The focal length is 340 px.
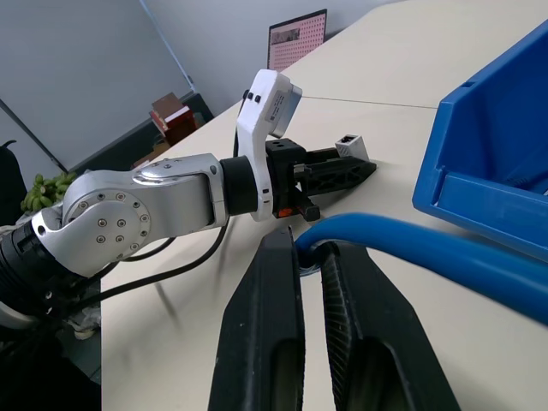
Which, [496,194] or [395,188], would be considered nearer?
[496,194]

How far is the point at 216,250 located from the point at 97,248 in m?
0.11

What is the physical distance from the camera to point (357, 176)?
27.0 cm

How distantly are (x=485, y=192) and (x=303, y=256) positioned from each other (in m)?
0.11

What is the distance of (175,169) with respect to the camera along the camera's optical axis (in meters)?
0.24

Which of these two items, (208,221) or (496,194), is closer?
(496,194)

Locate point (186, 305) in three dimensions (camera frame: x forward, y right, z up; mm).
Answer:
(268, -67, -80)

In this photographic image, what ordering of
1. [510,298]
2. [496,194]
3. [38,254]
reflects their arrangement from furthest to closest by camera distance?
[38,254] → [496,194] → [510,298]

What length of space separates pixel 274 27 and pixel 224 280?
948mm

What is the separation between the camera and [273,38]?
1.01m

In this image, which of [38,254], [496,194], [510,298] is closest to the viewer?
[510,298]

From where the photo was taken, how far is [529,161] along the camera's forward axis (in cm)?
19.0

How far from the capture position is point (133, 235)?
0.765ft

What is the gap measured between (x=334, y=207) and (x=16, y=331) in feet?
0.79

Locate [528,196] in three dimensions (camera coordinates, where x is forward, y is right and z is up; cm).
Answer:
(13.4, 10.4, 0.4)

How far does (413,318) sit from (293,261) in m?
0.03

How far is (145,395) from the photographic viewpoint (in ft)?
0.72

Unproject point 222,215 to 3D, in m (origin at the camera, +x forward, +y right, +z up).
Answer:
(0.256, -0.037, -0.008)

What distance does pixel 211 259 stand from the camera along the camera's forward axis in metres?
0.30

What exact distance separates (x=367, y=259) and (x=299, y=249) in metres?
0.02

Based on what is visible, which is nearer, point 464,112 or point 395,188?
point 464,112

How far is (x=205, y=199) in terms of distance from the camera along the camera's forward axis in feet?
0.82

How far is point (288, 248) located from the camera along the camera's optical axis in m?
0.08
